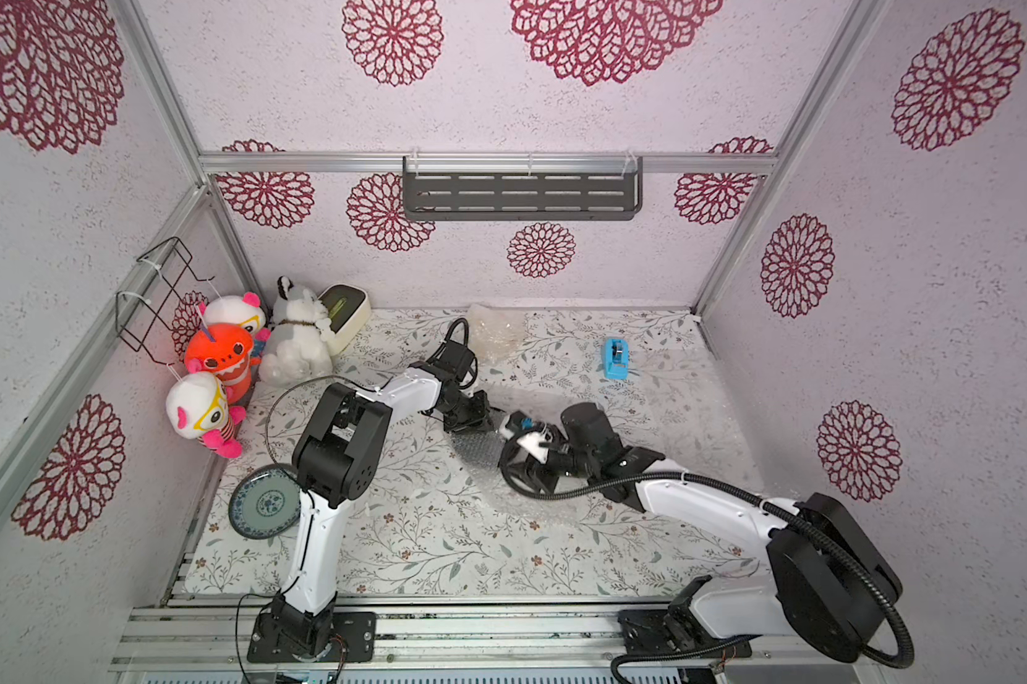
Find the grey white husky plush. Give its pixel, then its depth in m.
(298, 351), 1.003 m
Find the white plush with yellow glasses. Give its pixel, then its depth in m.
(198, 408), 0.819 m
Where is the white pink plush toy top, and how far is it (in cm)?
(246, 310), 96.0 cm
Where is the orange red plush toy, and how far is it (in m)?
(222, 351), 0.907 m
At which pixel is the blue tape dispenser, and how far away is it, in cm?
(617, 353), 110.4 cm
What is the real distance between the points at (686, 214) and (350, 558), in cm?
103.6
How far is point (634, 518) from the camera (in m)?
0.890
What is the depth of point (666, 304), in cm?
128.6
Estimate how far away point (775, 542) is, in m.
0.445
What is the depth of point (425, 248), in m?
1.138
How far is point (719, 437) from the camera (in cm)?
100.3
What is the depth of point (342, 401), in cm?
59.0
